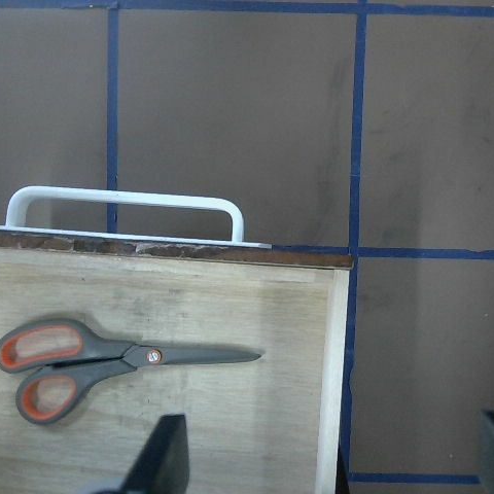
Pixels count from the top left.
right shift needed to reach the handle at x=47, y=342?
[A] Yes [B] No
B
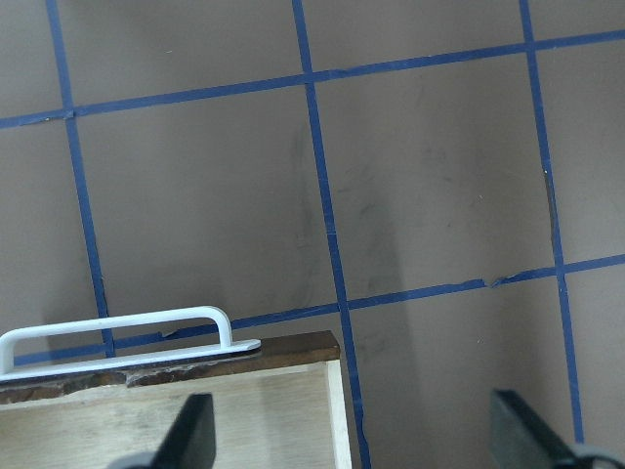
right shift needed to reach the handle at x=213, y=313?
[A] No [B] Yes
A
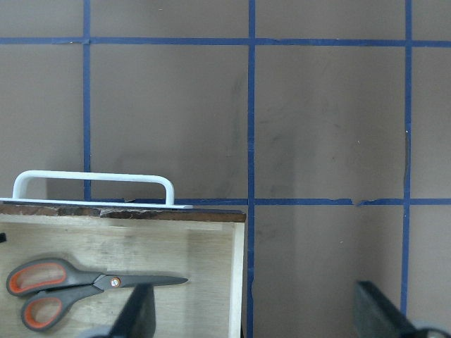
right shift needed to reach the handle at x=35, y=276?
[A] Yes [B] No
B
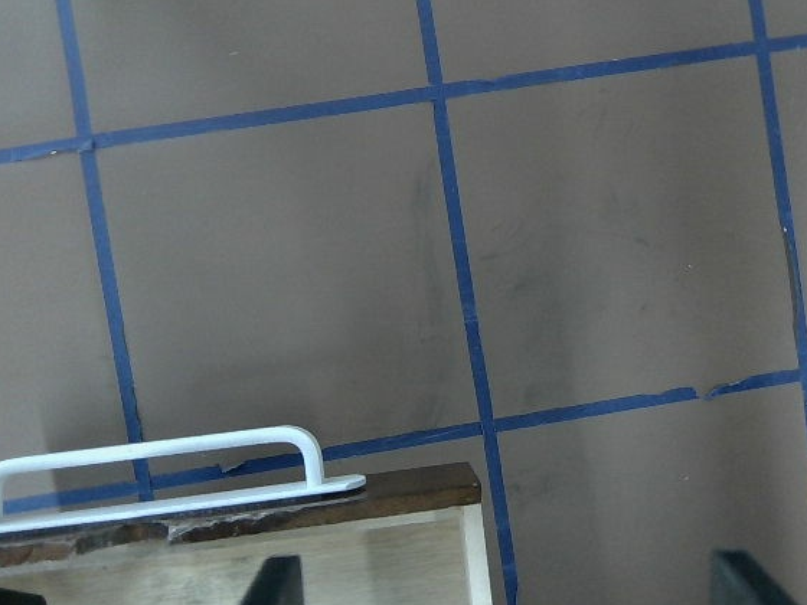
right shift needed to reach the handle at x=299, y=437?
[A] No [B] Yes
A
